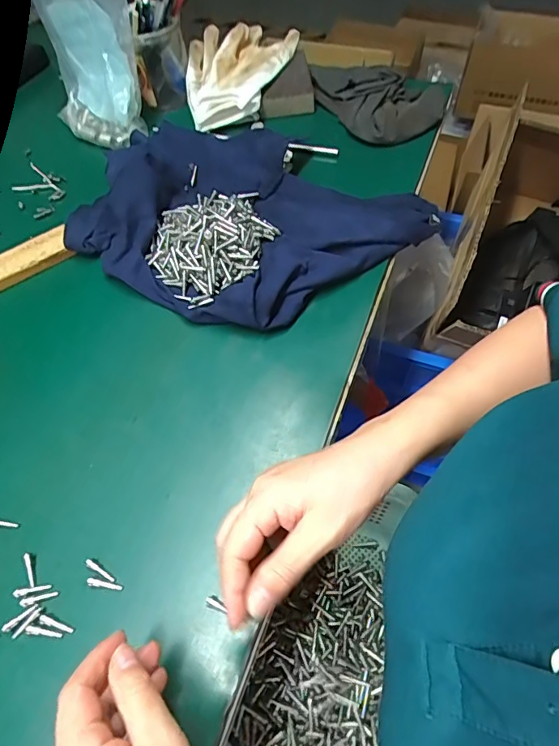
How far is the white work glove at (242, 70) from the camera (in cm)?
59.6
